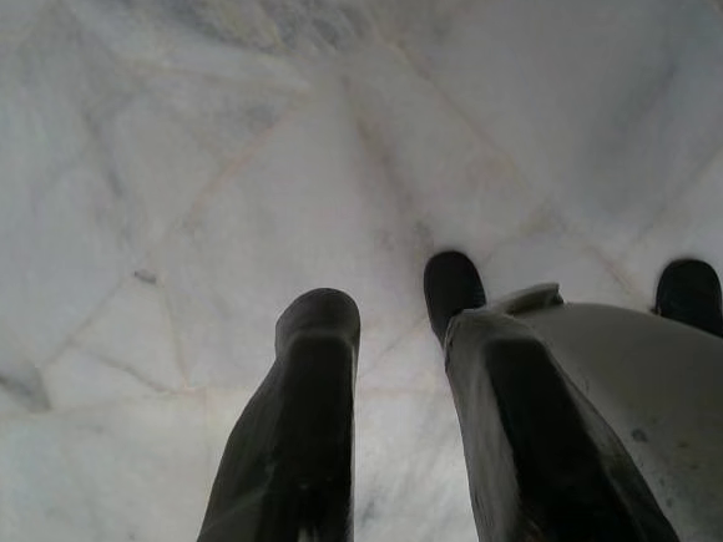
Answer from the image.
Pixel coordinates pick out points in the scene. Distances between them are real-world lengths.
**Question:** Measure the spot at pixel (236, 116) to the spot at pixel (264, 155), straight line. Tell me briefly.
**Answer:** Roughly 0.061 m in a straight line.

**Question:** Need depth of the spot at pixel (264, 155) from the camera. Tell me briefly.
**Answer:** About 0.638 m.

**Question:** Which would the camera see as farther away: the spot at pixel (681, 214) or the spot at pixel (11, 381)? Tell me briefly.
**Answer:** The spot at pixel (11, 381), I'd say.

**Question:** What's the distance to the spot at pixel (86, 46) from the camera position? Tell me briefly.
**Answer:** 0.644 m, roughly.

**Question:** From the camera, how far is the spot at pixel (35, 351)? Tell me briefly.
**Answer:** Roughly 0.692 m from the viewpoint.

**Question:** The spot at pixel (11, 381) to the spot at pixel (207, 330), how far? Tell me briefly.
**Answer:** roughly 0.296 m

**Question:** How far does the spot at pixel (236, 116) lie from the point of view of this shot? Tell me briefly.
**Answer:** About 0.636 m from the camera.

